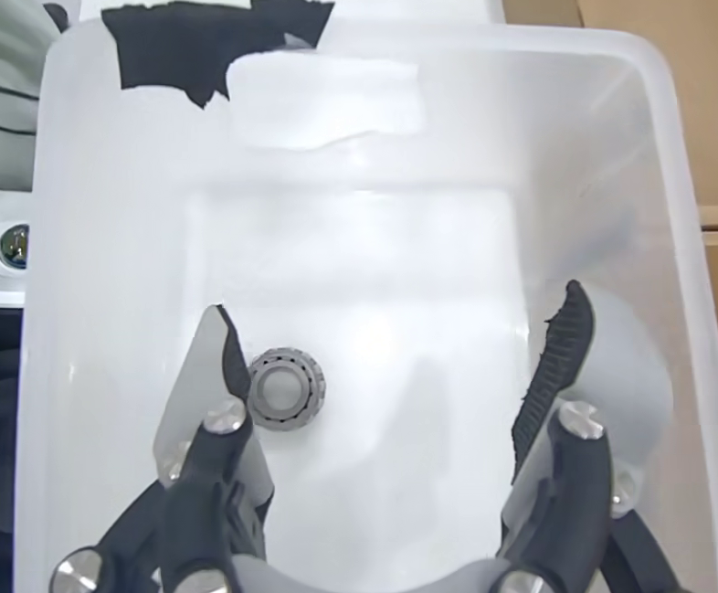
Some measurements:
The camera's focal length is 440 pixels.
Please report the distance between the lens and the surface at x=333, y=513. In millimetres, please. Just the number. 197
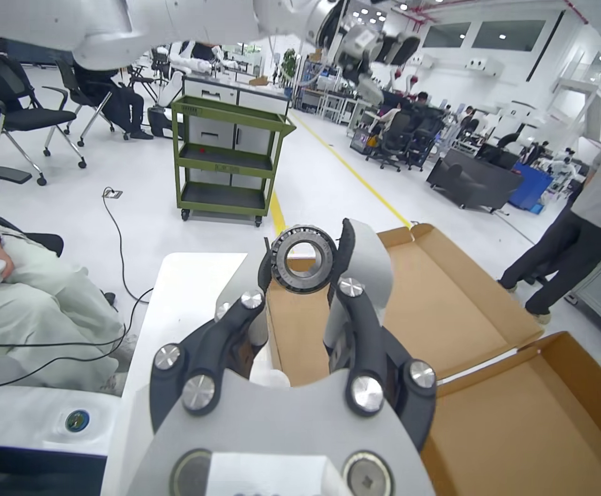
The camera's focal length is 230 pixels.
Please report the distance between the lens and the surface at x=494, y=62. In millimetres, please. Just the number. 4195
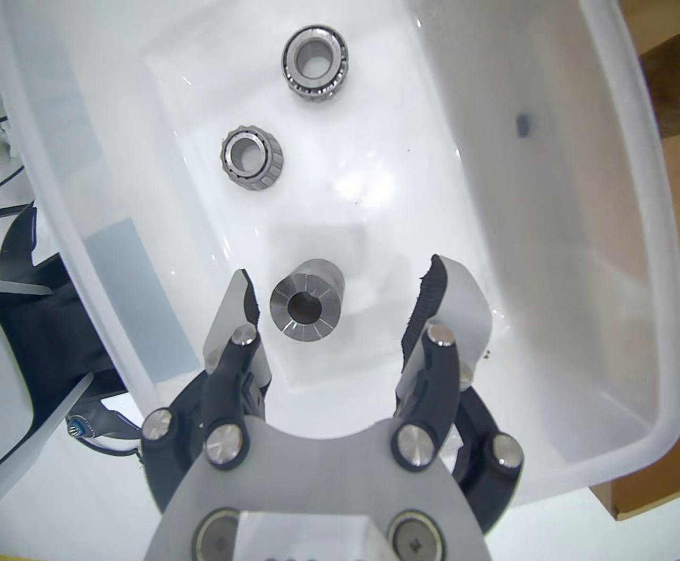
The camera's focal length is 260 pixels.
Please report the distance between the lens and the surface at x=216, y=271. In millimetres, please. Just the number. 185
